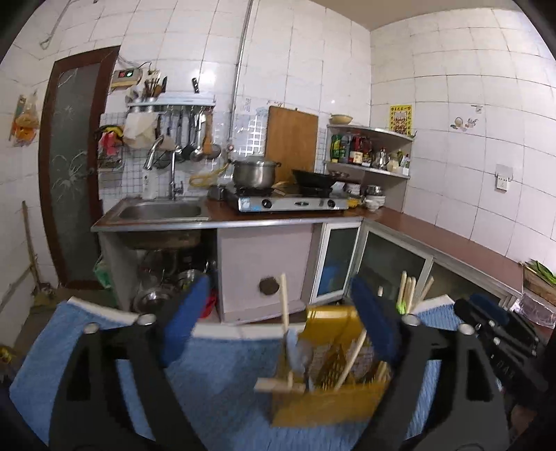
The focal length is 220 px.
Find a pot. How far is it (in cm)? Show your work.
Pixel: (252, 172)
Opposite edges: (233, 172), (274, 172)
Apparent span = 274 - 233 = 41 px
Actual span ≈ 23.3 cm
Distance = focal length · actual span / apparent span = 220 · 23.3 / 41 = 125.0 cm
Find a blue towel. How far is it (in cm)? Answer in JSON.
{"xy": [213, 378], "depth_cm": 25.5}
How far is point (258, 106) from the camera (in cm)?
140.3
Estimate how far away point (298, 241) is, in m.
1.250
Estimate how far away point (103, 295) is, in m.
1.193
